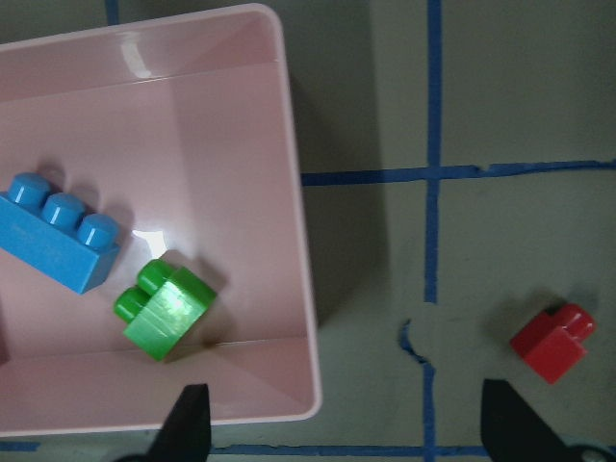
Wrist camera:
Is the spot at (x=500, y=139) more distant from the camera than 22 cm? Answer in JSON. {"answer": true}
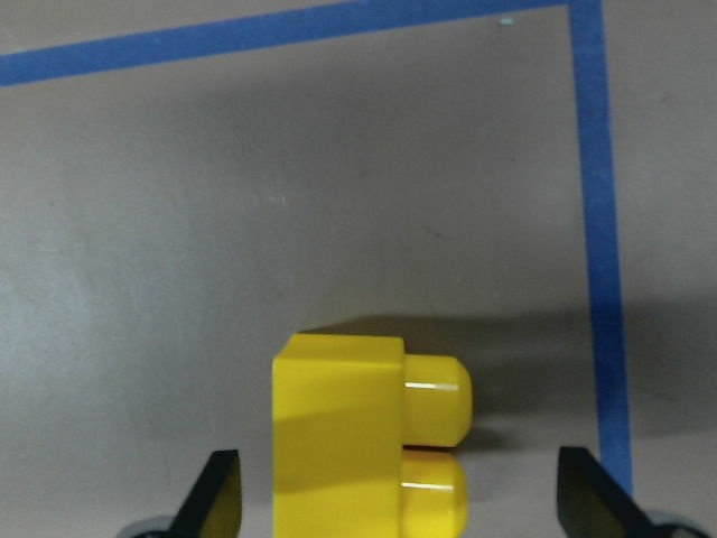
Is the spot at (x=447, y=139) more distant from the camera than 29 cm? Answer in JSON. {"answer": false}
